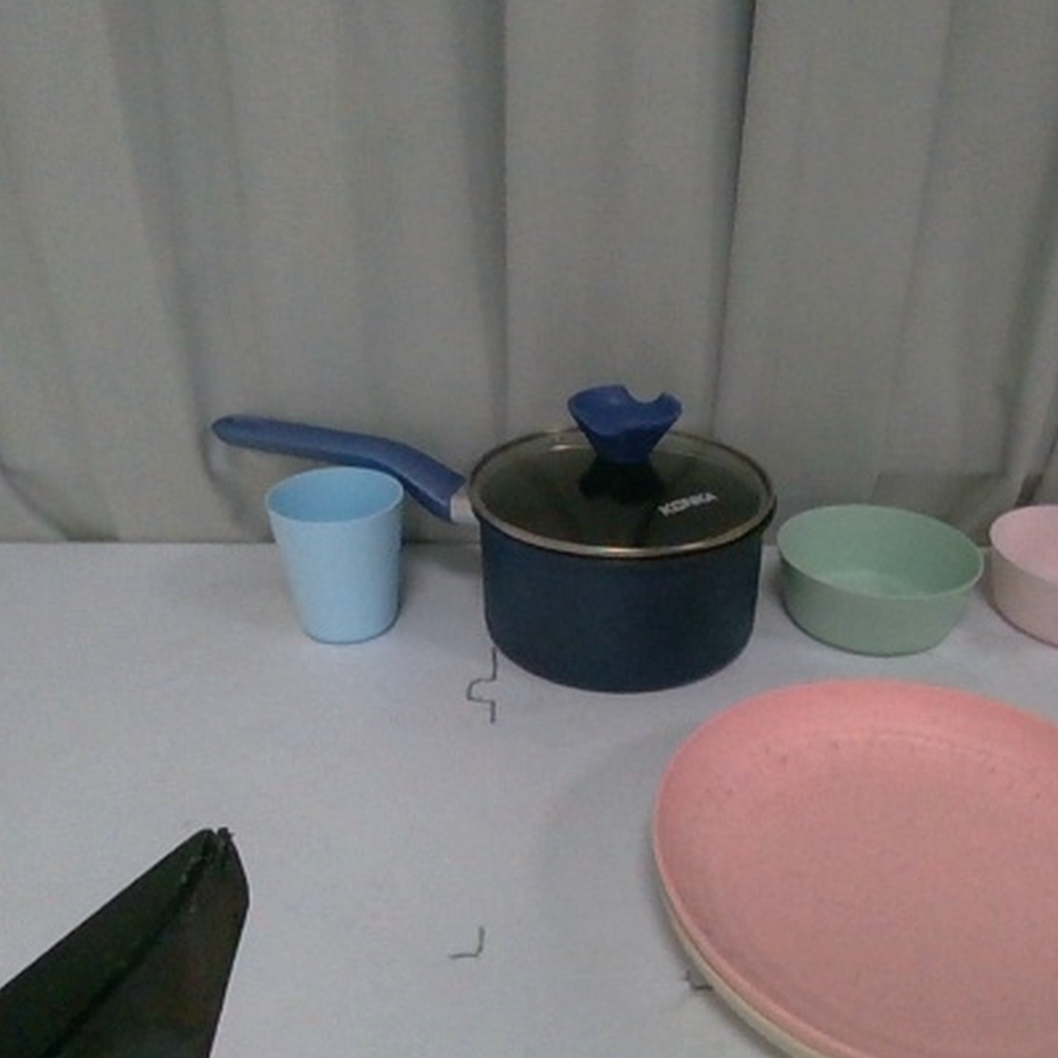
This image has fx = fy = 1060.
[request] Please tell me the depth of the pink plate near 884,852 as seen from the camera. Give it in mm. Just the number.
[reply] 457
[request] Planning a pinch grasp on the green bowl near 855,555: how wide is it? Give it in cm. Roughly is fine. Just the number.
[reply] 11
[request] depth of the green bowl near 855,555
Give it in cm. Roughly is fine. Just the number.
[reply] 68
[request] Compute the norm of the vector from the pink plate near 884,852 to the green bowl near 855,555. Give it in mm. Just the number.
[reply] 266
